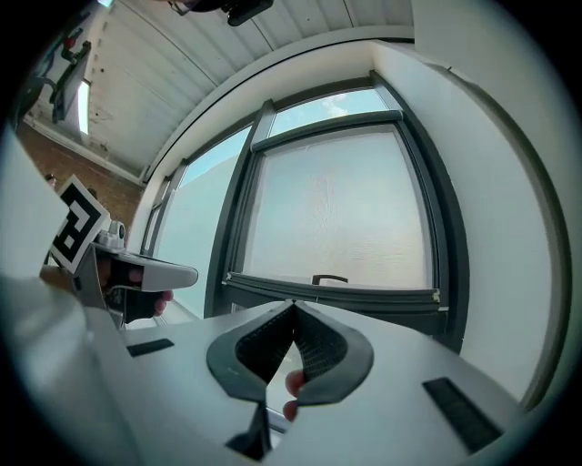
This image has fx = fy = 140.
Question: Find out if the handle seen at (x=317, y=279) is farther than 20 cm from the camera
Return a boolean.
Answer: True

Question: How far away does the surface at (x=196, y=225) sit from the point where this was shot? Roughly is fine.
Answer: 94 cm

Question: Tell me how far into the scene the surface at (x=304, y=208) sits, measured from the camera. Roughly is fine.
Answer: 60 cm

